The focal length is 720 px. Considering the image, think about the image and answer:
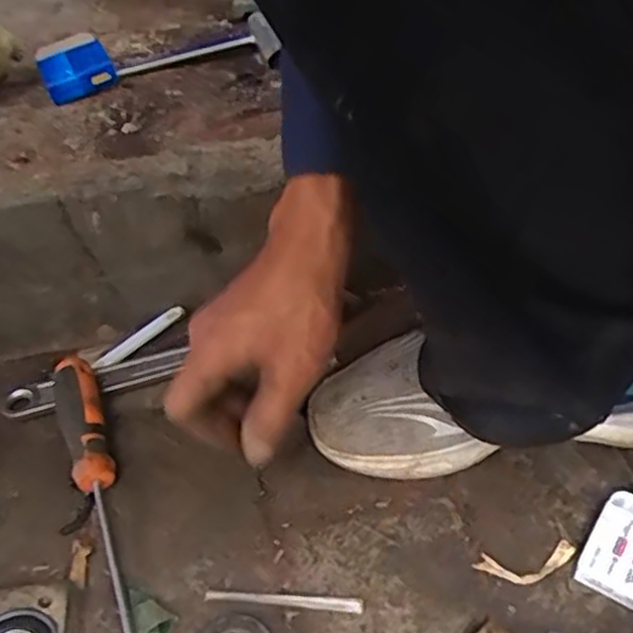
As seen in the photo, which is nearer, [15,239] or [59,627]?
[59,627]

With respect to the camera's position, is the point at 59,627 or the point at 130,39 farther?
the point at 130,39

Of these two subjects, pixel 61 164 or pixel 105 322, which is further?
pixel 105 322

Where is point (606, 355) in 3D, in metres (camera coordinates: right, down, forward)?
(0.154, 0.021, 0.387)

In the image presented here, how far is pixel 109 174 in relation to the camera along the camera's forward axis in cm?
52.3

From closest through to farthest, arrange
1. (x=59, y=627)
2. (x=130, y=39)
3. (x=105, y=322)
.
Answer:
(x=59, y=627), (x=105, y=322), (x=130, y=39)

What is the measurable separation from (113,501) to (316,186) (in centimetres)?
25.5

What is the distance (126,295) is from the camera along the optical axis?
57.7 centimetres

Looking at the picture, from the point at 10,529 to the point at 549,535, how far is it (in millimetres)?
353

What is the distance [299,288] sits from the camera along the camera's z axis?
1.282ft

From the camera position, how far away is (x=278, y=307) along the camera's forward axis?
0.391 metres

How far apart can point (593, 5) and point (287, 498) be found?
37.6 centimetres

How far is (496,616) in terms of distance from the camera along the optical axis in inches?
16.54

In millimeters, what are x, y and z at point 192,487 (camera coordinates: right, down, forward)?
(-86, 119, 495)

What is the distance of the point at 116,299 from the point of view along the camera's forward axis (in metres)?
0.577

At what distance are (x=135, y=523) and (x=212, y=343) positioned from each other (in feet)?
0.514

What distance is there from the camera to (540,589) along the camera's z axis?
1.406 ft

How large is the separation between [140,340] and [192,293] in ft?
0.193

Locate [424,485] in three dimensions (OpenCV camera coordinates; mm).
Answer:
(73, 114, 487)

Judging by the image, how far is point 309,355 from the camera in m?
0.395

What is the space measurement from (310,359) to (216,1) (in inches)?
19.28

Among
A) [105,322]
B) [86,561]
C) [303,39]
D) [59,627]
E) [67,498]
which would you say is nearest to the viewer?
[303,39]

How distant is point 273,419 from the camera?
0.405m
